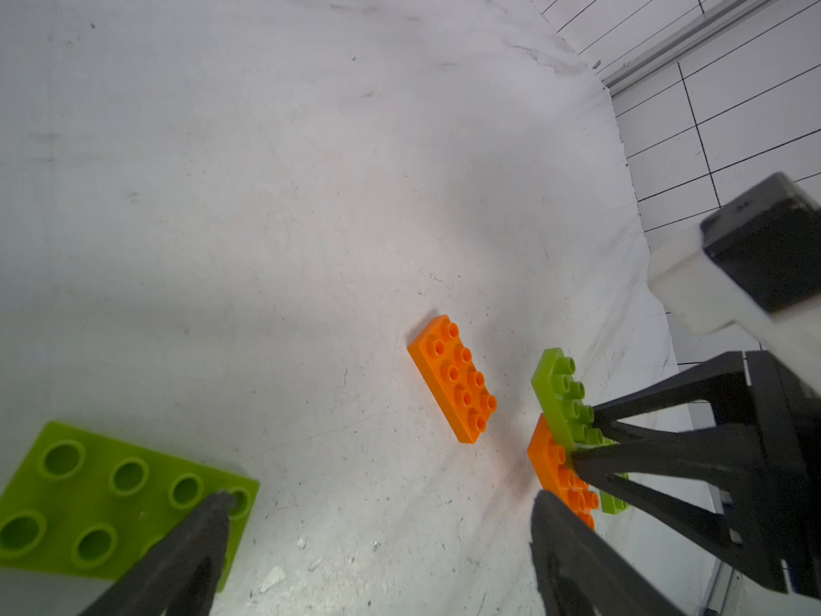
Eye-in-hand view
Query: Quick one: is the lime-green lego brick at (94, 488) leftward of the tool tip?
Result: yep
